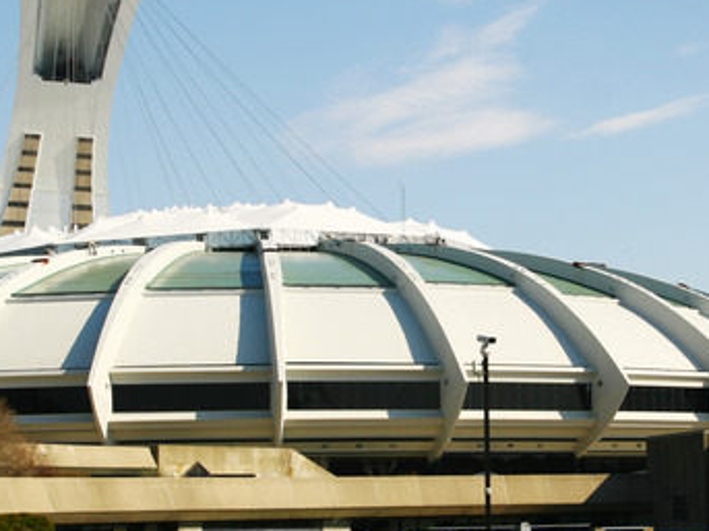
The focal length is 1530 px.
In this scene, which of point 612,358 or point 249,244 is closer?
point 612,358

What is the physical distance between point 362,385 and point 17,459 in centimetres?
1342

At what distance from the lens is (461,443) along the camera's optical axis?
5435 cm

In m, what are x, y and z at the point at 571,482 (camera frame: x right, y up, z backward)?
(7.38, -7.38, -51.62)

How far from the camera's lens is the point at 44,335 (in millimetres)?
54326

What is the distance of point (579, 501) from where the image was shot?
51729mm

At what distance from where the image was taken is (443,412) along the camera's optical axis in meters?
52.7

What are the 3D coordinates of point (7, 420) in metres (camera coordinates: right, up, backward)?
(-10.07, -4.51, -45.17)

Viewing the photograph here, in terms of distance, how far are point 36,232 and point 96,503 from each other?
3605 cm

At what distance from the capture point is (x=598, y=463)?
185ft

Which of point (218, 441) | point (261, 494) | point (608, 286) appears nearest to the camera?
point (261, 494)

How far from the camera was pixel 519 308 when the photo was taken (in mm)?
57940

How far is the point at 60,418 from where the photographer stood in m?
51.7

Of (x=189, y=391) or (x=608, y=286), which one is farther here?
(x=608, y=286)

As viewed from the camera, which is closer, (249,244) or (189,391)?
(189,391)

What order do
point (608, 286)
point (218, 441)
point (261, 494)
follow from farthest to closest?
point (608, 286) → point (218, 441) → point (261, 494)

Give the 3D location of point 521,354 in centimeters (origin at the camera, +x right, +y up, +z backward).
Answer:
(592, -315, -5380)

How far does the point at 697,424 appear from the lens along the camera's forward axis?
55423 mm

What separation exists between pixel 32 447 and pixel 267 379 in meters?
9.42

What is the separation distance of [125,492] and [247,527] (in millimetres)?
5425

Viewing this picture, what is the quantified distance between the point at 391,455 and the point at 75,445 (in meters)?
11.3

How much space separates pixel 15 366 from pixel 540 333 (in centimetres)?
1854

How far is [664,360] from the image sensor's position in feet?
183
